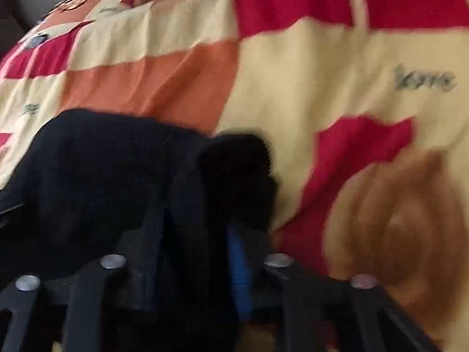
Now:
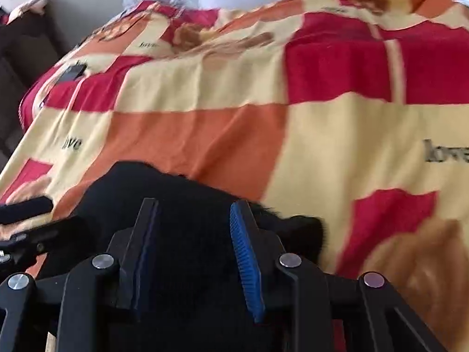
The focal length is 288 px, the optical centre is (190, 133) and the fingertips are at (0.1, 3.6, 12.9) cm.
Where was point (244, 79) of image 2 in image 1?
[194, 19]
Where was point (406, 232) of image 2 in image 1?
[382, 163]
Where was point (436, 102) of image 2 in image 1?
[404, 29]
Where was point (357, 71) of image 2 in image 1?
out of view
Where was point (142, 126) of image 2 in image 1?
[94, 81]
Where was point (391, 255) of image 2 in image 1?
[366, 190]
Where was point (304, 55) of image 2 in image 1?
out of view
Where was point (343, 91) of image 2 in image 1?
[298, 18]
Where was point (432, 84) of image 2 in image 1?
[398, 10]
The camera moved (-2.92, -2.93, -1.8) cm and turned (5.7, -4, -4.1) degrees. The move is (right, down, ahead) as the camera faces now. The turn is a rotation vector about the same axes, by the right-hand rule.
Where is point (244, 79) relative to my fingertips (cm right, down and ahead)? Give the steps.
Same point in image 1: (194, 19)
Lens distortion: too large to triangulate
Depth ~ 31.6 cm
Right of the camera ~ 6.1 cm
Down from the camera ~ -6.1 cm
From the fingertips = (right, down, depth) - fingertips = (6.1, -6.1, 31.6) - (0.1, 3.6, 12.9) = (6.0, -9.7, 18.7) cm
Is that point where the fingertips would close? no
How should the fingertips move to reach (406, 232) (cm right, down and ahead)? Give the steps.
Same point in image 1: (382, 163)
Lens distortion: too large to triangulate
Depth ~ 14.8 cm
Right of the camera ~ 14.9 cm
Down from the camera ~ 6.9 cm
From the fingertips = (right, down, depth) - fingertips = (14.9, 6.9, 14.8) - (0.1, 3.6, 12.9) = (14.8, 3.3, 1.9) cm
Is that point where the fingertips would close? no
